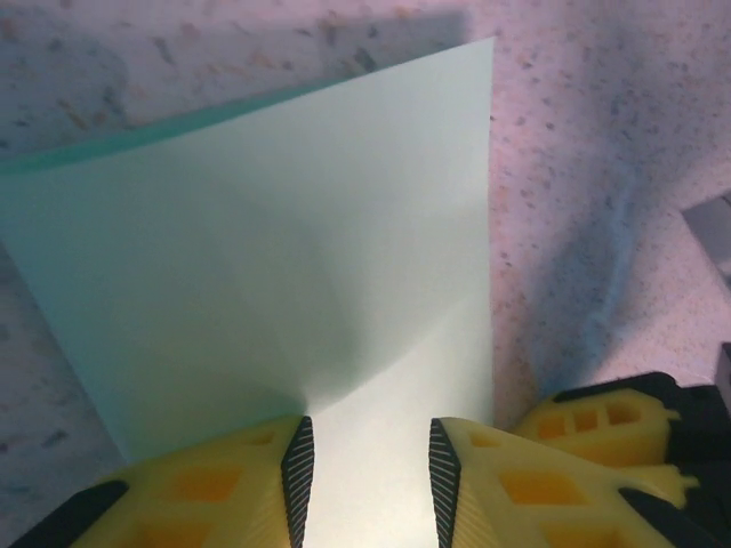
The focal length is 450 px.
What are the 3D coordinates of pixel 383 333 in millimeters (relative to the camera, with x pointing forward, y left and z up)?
(102, -4, -14)

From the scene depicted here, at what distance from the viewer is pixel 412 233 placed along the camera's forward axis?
100 millimetres

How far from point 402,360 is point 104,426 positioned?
6.3 centimetres

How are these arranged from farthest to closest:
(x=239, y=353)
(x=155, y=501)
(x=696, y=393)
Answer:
(x=696, y=393) → (x=239, y=353) → (x=155, y=501)

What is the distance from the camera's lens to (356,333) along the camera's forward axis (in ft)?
0.316

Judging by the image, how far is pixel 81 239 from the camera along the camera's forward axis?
0.203 feet

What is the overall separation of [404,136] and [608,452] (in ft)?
0.373

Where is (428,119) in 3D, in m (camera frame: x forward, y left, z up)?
(0.096, -0.014, 0.033)

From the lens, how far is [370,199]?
0.090m

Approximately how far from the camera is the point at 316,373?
93 millimetres

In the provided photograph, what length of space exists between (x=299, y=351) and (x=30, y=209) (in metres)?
0.050

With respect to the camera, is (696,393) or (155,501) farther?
(696,393)

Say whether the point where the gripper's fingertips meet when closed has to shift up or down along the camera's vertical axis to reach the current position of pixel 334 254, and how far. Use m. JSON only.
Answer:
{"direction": "up", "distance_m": 0.038}

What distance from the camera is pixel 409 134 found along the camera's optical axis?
0.305 feet

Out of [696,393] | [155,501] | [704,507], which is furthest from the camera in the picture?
[696,393]

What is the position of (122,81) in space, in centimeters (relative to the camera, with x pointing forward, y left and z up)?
(6.1, 3.4, 2.7)

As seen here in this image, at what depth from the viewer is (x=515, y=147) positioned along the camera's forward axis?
0.381 ft

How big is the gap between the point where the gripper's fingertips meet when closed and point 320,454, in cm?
1.7

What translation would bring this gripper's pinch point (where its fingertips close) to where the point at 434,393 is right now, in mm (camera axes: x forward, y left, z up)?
(28, -18, 2)

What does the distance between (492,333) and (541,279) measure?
26 millimetres

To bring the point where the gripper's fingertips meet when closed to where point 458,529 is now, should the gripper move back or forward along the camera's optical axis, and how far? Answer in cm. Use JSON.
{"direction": "back", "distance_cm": 2.4}

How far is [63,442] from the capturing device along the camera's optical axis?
70 mm

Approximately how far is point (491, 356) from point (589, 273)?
0.056 metres

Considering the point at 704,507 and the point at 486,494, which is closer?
the point at 486,494

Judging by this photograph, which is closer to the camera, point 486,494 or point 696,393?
point 486,494

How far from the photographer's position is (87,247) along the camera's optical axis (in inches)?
2.46
